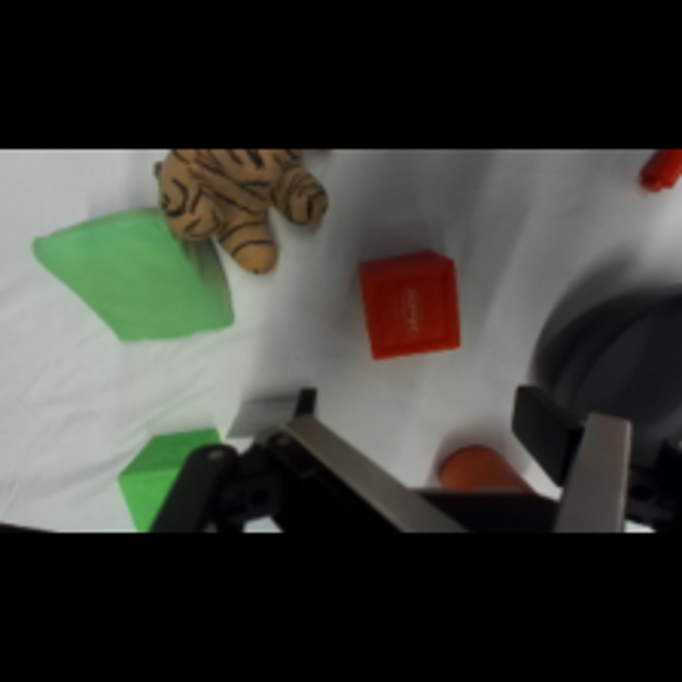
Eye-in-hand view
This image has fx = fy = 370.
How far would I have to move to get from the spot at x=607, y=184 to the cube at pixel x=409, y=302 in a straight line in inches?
about 6.5 inches
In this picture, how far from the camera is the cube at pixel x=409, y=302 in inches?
about 8.9 inches
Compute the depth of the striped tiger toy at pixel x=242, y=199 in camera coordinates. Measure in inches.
about 8.9 inches
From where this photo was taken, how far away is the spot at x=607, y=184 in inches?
about 9.8 inches
